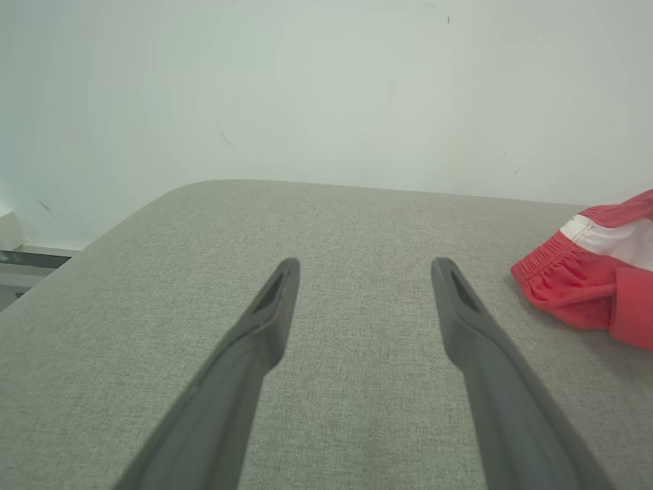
distance from camera to pixel (18, 395)?
Answer: 21.7 cm
If I'm looking through this camera, how far away is pixel (32, 87)?
Answer: 68.3 cm
which one is more distant pixel (25, 120) or pixel (549, 33)
Answer: pixel (25, 120)
What distance is pixel (359, 437) from the camera at?
Answer: 18.4 cm
Find the depth of pixel (335, 335).
Answer: 24.0 cm
How far is pixel (576, 404) from where the picture was taken?
Answer: 18.7 cm
Distance between pixel (576, 404) and pixel (32, 87) please
Answer: 97.6 cm
